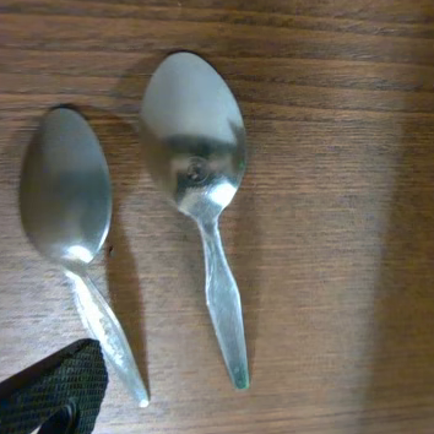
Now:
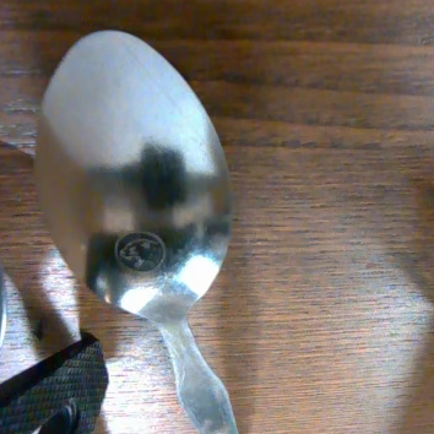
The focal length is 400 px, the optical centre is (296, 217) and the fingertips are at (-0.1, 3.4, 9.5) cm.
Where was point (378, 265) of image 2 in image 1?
[339, 205]
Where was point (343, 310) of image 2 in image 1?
[319, 242]
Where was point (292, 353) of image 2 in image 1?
[285, 278]
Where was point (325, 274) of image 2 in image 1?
[305, 211]
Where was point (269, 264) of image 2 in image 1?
[268, 202]
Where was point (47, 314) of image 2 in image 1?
[118, 238]
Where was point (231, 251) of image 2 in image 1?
[243, 191]
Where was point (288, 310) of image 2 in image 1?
[281, 240]
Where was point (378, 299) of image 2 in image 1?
[342, 233]
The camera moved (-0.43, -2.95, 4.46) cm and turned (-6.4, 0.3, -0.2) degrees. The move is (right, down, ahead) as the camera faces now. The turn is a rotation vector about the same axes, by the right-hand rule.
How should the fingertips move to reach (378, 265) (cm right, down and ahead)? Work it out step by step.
Match in image 1: (339, 205)
Lens distortion: small
Without the rotation = (339, 205) rotated by (6.4, -0.3, 0.2) degrees = (337, 160)
Shift in y = 160 - 265 = -105 px
Pixels from centre = 160 - 217 = -57 px
Depth = (focal length × move down - pixels from centre × move ahead) / shift = (400 × (-2.95) - (-57) × 4.46) / (-105) = (-1180 - (-254.22)) / (-105) = -925.78 / (-105) = 8.8 cm
Right of the camera = (x - centre x) × depth / focal length = (378 - 296) × 8.8 / 400 = 1.8 cm
Down from the camera = (y - centre y) × depth / focal length = (265 - 217) × 8.8 / 400 = 1.1 cm
From the fingertips = (right, down, depth) - fingertips = (1.8, 1.1, 8.8) - (-0.1, 3.4, 9.5) = (1.9, -2.3, -0.7) cm
Would the fingertips close on that exact spot? no
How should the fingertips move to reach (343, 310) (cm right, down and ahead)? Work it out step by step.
Match in image 1: (319, 242)
Lens distortion: small
Without the rotation = (319, 242) rotated by (6.4, -0.3, 0.2) degrees = (317, 197)
Shift in y = 197 - 310 = -113 px
Pixels from centre = 197 - 217 = -20 px
Depth = (focal length × move down - pixels from centre × move ahead) / shift = (400 × (-2.95) - (-20) × 4.46) / (-113) = (-1180 - (-89.2)) / (-113) = -1090.8 / (-113) = 9.7 cm
Right of the camera = (x - centre x) × depth / focal length = (343 - 296) × 9.7 / 400 = 1.1 cm
Down from the camera = (y - centre y) × depth / focal length = (310 - 217) × 9.7 / 400 = 2.3 cm
From the fingertips = (right, down, depth) - fingertips = (1.1, 2.3, 9.7) - (-0.1, 3.4, 9.5) = (1.2, -1.1, 0.2) cm
Would the fingertips close on that exact spot? maybe
